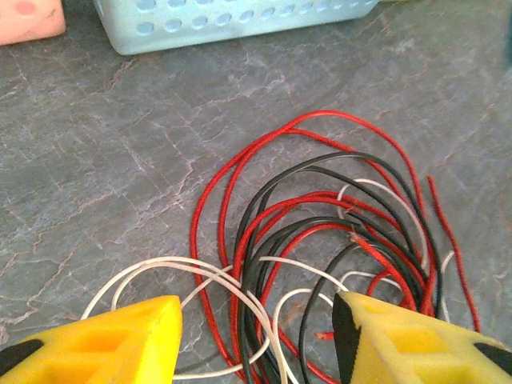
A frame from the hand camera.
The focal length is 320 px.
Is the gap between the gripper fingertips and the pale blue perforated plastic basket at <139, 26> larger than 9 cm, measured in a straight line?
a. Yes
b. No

a.

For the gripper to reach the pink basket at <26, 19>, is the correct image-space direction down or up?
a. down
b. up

b.

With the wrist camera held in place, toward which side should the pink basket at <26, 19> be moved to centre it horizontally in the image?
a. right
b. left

a.

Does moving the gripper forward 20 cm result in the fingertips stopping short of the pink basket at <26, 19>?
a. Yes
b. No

b.

